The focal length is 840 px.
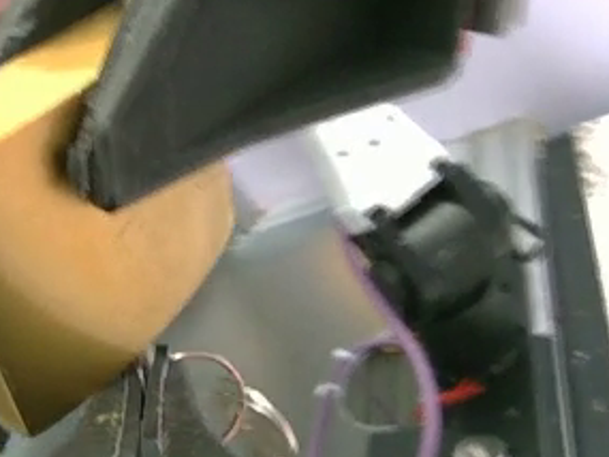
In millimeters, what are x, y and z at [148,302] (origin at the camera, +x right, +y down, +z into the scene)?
(-26, 12, 136)

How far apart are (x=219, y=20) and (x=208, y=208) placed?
0.04 metres

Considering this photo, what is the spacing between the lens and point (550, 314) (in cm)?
59.6

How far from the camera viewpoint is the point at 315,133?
1.617 ft

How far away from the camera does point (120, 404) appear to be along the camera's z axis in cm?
11.4

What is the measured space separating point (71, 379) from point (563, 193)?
0.62 m

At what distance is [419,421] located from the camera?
1.861 feet

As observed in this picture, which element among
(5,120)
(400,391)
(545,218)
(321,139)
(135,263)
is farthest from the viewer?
(545,218)

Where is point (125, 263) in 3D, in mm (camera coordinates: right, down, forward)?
(-28, 5, 128)

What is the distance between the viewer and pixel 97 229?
0.12 m

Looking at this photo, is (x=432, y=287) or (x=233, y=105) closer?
(x=233, y=105)

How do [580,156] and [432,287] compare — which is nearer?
[432,287]

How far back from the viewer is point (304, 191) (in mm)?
875

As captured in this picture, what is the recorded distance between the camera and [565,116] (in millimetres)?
791

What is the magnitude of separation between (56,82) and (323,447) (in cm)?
50.7

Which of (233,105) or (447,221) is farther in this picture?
(447,221)

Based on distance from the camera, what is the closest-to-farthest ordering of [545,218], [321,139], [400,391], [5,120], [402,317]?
1. [5,120]
2. [321,139]
3. [402,317]
4. [400,391]
5. [545,218]

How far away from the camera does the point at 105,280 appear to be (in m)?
0.12

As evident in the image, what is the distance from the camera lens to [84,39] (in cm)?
11.9

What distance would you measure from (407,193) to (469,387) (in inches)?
5.77

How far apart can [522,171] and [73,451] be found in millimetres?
681

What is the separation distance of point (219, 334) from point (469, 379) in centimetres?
26.9

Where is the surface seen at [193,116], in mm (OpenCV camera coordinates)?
(-16, -16, 122)
